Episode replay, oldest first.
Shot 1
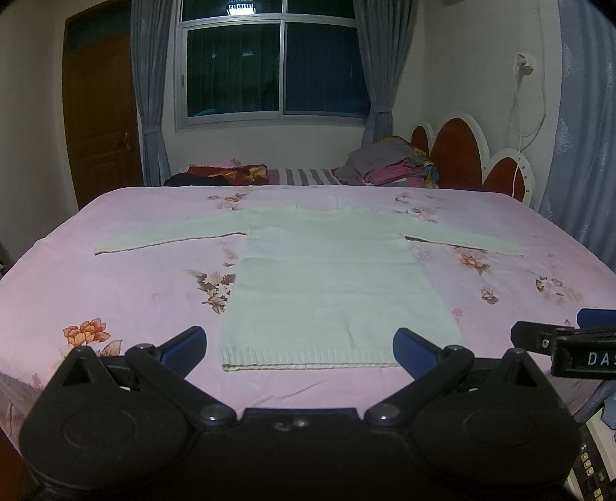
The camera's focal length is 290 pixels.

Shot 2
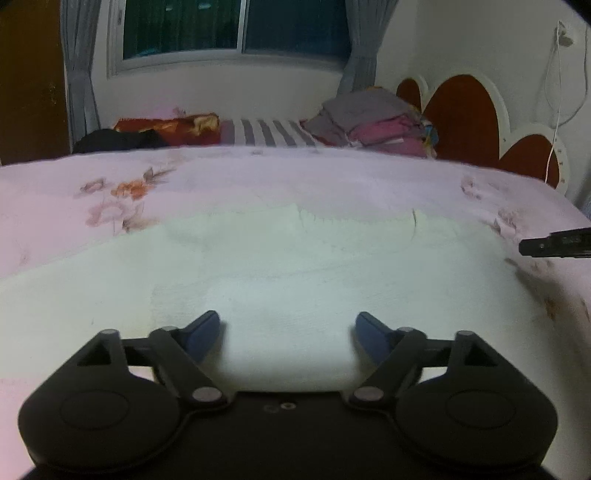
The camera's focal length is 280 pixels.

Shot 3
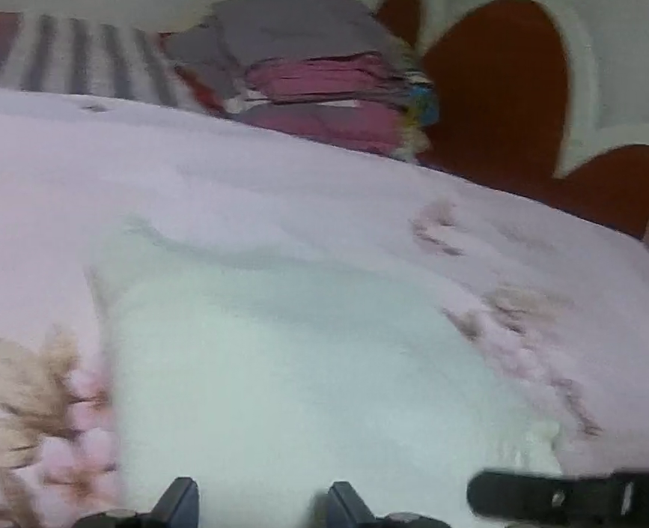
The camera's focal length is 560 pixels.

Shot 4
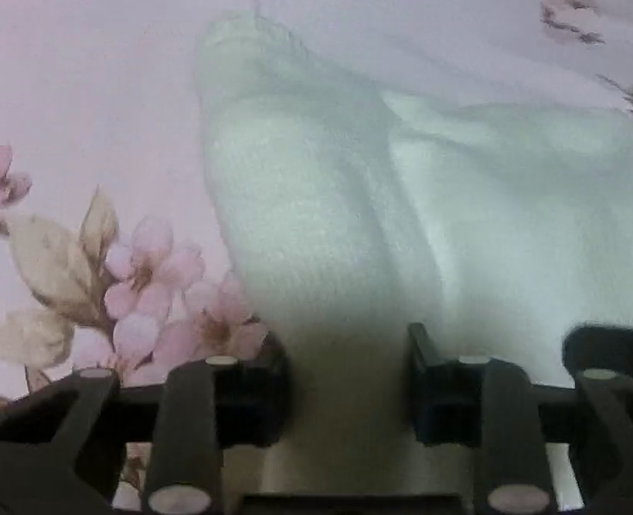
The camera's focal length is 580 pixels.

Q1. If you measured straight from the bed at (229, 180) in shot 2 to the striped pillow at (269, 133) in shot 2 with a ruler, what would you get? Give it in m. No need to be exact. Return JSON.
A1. {"value_m": 1.2}

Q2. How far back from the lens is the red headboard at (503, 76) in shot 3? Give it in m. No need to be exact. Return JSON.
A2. {"value_m": 1.4}

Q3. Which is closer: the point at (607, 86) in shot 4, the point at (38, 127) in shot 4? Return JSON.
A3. {"value": "point at (38, 127) in shot 4"}

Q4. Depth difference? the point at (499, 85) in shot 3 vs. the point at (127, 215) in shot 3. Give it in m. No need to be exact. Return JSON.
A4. {"value_m": 1.1}

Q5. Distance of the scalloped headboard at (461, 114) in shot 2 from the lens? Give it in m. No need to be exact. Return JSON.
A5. {"value_m": 1.1}

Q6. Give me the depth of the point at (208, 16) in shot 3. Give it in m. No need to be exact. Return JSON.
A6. {"value_m": 1.6}

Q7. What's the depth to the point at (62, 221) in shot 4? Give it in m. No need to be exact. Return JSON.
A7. {"value_m": 0.2}

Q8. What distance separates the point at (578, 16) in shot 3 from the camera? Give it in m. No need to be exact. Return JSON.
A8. {"value_m": 1.2}

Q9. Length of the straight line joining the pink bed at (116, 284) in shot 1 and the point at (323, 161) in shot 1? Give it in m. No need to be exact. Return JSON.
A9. {"value_m": 2.1}

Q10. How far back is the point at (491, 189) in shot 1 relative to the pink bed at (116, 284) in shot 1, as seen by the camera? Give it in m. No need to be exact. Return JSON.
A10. {"value_m": 0.9}

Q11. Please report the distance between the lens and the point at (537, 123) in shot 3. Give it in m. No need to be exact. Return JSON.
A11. {"value_m": 1.3}

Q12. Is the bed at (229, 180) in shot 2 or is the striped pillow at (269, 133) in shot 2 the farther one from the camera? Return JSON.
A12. {"value": "striped pillow"}

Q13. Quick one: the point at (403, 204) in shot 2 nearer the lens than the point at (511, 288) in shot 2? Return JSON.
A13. {"value": false}

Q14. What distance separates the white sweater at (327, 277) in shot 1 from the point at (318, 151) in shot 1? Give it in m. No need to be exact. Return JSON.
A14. {"value_m": 2.0}

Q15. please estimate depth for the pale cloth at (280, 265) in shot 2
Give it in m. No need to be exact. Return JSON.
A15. {"value_m": 0.2}

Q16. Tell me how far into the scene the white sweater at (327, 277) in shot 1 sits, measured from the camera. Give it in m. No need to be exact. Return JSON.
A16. {"value_m": 0.5}

